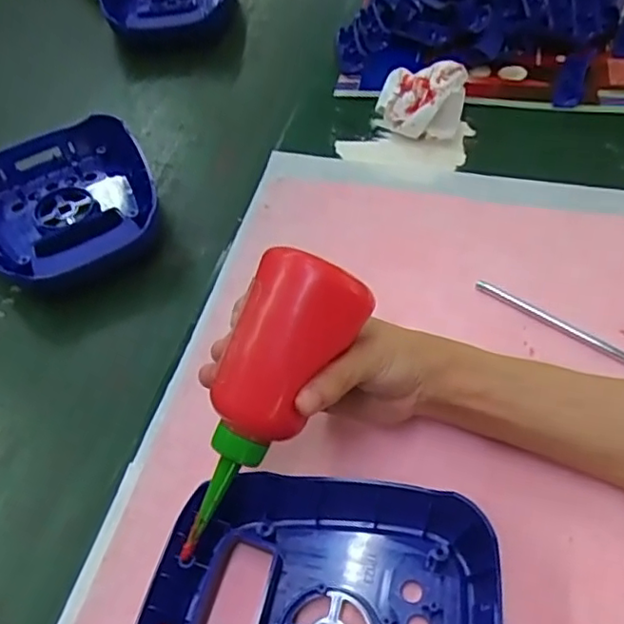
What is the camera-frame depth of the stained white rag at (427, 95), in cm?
56.1
